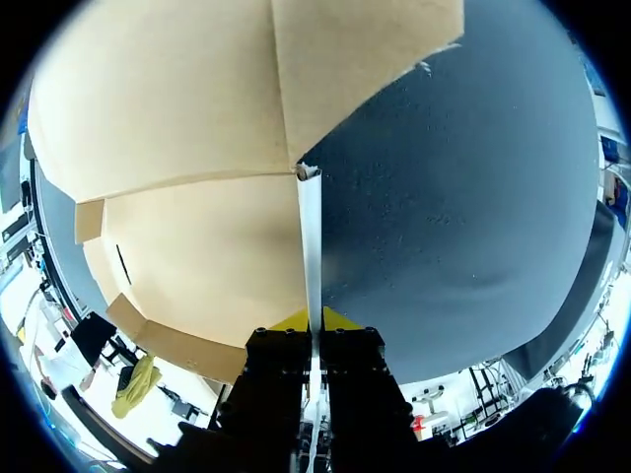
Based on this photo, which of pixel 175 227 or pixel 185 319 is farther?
pixel 185 319

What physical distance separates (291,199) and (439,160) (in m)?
0.09

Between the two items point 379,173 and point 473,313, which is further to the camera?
point 473,313

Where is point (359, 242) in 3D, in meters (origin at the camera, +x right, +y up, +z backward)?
(0.025, -0.003, -0.123)

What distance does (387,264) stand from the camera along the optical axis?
0.418 feet

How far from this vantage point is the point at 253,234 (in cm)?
11.3

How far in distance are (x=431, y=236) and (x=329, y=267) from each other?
68 millimetres

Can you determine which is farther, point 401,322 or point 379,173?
point 401,322

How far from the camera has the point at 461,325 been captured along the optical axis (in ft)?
0.49

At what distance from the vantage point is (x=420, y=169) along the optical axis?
10.3cm

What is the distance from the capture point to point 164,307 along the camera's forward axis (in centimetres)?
15.2

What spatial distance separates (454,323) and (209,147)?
9.08 inches

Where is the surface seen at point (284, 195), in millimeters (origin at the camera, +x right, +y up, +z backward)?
(-17, 21, -103)

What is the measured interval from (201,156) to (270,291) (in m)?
0.09

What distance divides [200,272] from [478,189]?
0.642 ft

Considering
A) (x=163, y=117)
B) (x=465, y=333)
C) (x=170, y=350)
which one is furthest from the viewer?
(x=465, y=333)

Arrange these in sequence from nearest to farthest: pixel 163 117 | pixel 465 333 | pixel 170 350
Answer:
pixel 163 117, pixel 170 350, pixel 465 333

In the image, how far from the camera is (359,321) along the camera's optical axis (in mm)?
149

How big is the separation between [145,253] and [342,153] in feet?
0.56

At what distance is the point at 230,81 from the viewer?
0.266ft

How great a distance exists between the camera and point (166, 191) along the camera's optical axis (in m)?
0.11

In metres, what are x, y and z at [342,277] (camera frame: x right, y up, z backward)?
(0.016, -0.026, -0.133)

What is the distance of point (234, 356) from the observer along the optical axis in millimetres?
143
